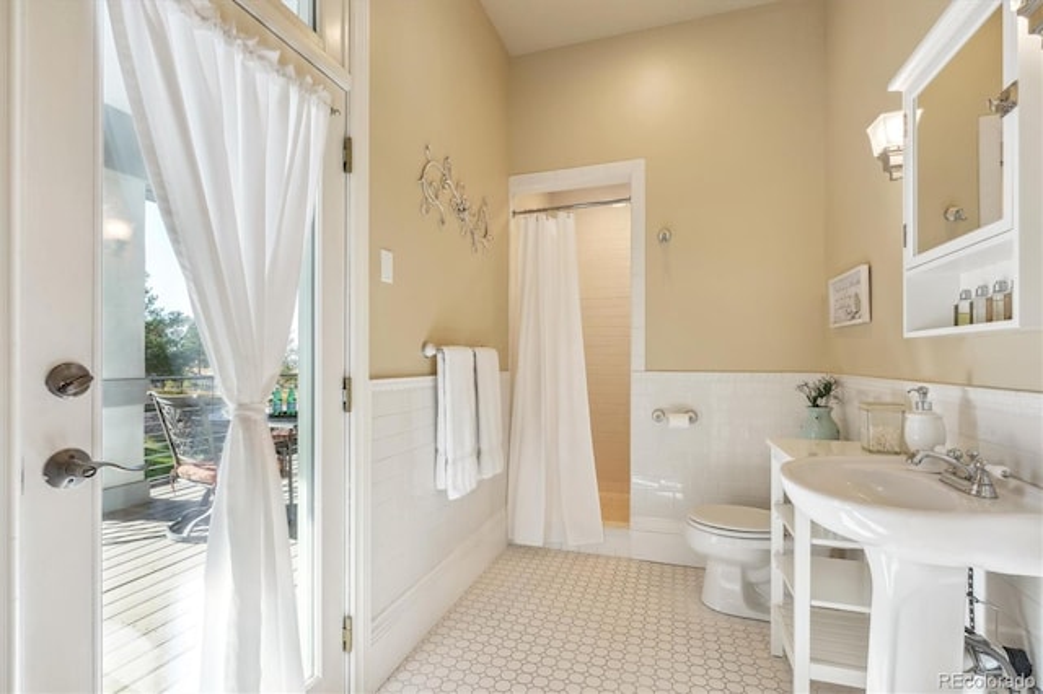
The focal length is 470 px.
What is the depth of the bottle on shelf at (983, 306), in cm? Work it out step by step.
Edges: (982, 284), (982, 323)
Actual span ≈ 10.0 cm
Span in the image = 323 - 284 = 39 px
Depth = focal length * actual span / span in the image = 470 * 10.0 / 39 = 120.5 cm
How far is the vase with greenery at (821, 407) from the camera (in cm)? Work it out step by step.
Edges: (820, 376), (820, 440)
Actual span ≈ 30.0 cm
Span in the image = 440 - 376 = 64 px
Depth = focal length * actual span / span in the image = 470 * 30.0 / 64 = 220.3 cm
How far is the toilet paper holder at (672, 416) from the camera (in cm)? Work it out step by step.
Edges: (651, 417), (699, 417)
Actual span ≈ 26.7 cm
Span in the image = 699 - 651 = 48 px
Depth = focal length * actual span / span in the image = 470 * 26.7 / 48 = 261.4 cm
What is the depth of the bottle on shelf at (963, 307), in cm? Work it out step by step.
Edges: (963, 289), (963, 325)
Actual span ≈ 9.9 cm
Span in the image = 325 - 289 = 36 px
Depth = focal length * actual span / span in the image = 470 * 9.9 / 36 = 129.2 cm
